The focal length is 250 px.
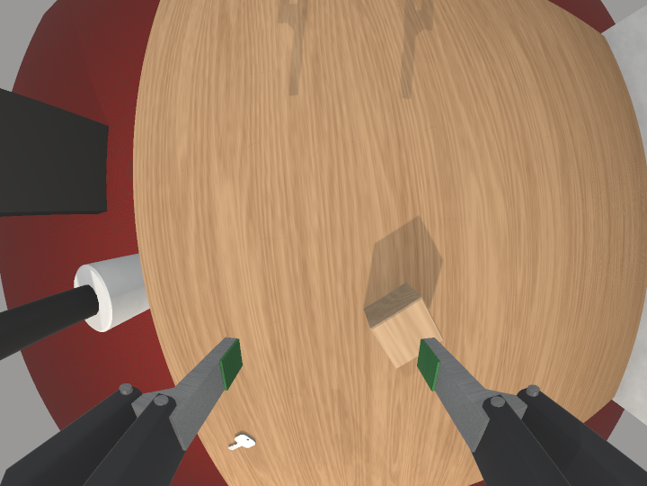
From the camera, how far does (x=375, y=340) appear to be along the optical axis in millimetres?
230

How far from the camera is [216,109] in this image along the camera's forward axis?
0.702 ft

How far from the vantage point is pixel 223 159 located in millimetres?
219

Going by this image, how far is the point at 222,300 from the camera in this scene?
231mm

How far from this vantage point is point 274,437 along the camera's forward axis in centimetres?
24.7

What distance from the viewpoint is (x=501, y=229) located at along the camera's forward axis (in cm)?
21.6

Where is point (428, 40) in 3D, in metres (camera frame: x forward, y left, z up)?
(0.199, -0.115, 0.221)

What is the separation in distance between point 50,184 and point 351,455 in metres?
1.572

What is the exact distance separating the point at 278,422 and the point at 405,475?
22.3cm

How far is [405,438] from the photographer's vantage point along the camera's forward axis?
0.795 feet

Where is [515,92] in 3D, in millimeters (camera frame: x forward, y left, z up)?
(199, -226, 177)

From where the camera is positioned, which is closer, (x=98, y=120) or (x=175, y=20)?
(x=175, y=20)

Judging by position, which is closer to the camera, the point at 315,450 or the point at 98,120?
the point at 315,450

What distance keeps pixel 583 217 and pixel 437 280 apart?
25.0 centimetres

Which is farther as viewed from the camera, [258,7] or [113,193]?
[113,193]

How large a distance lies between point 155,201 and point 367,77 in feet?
0.821

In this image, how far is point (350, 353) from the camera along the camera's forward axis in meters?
0.232
